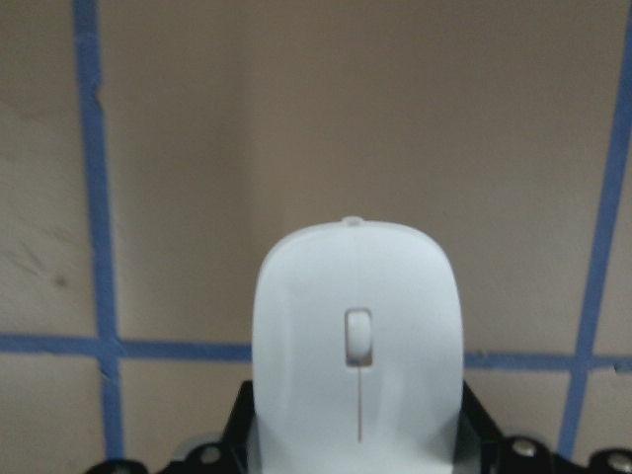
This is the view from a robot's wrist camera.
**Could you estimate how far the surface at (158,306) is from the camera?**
~21.7 cm

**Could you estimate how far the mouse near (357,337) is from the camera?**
~12.3 cm

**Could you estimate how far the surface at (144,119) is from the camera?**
~19.7 cm

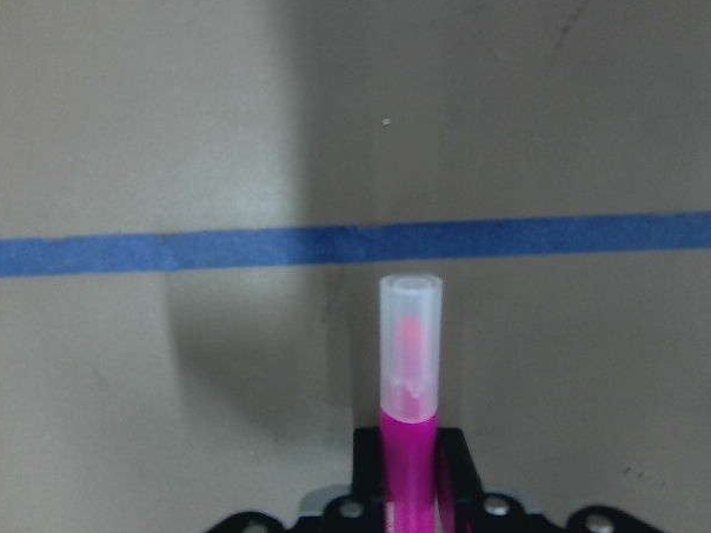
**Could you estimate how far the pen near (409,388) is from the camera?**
~14.0 cm

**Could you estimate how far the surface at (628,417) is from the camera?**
~15.7 cm

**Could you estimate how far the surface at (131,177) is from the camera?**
~13.4 cm

